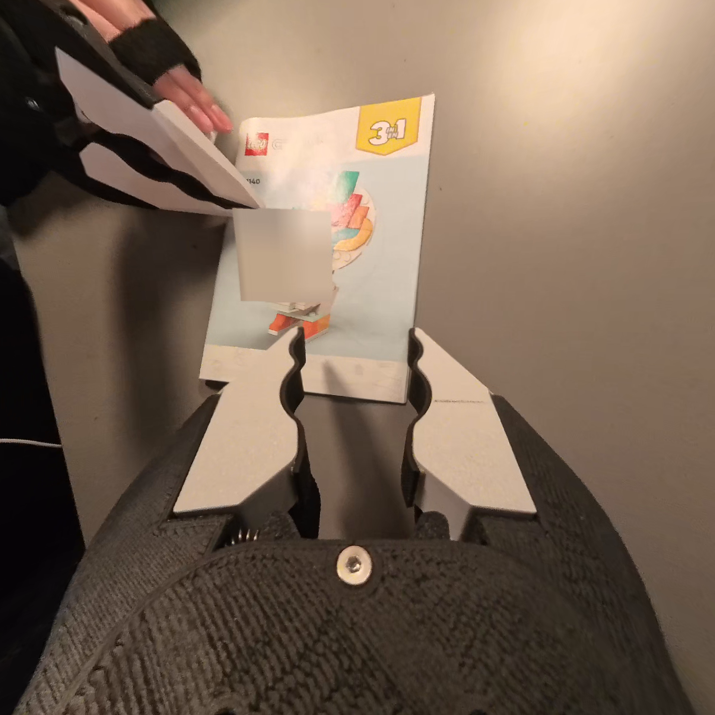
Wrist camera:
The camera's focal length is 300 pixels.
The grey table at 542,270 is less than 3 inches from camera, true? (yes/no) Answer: No
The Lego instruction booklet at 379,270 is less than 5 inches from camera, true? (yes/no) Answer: No
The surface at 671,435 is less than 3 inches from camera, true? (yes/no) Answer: No
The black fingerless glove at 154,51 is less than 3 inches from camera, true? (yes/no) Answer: No
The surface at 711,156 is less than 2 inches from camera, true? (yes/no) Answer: No
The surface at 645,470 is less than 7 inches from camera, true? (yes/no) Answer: Yes
